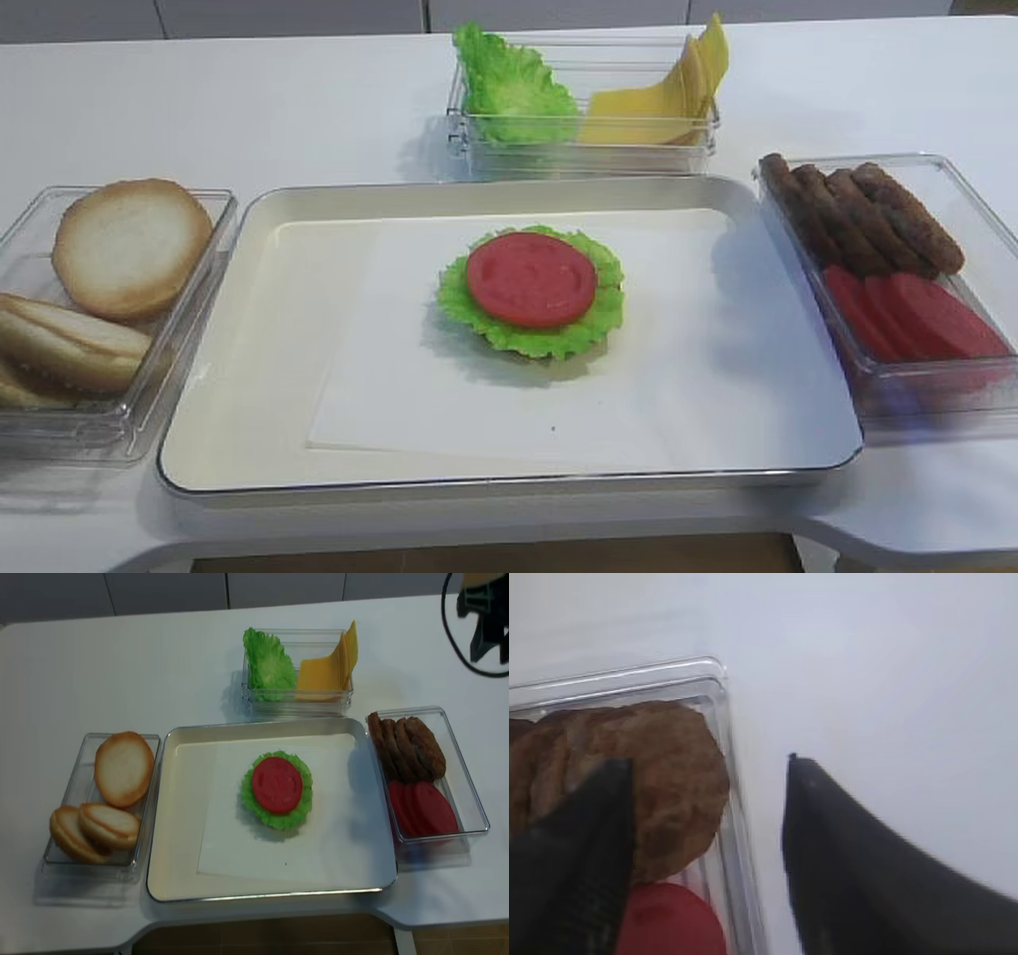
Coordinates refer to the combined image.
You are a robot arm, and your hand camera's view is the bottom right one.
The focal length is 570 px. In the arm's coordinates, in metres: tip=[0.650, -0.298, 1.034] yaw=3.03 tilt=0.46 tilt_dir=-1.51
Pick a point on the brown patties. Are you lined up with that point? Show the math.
Brown patties: at (648, 772)
Where the gripper would land: (737, 768)
Gap right in the picture ≈ -0.042 m
Gap up in the picture ≈ 0.001 m
Picture right, in the arm's axes = (cos(yaw), sin(yaw)) = (cos(3.03), sin(3.03)) = (-0.994, 0.111)
Picture up, in the arm's axes = (-sin(yaw), cos(yaw)) = (-0.111, -0.994)
Move = gap right * picture right + gap up * picture up = -0.042 * (-0.994, 0.111) + 0.001 * (-0.111, -0.994) = (0.042, -0.006) m
New position = tip + move = (0.650, -0.298) + (0.042, -0.006) = (0.692, -0.304) m
Length of the move = sqrt(0.042^2 + (-0.006)^2) = 0.042 m
Lined up (within 0.02 m)? 0.042 >= 0.02, so no
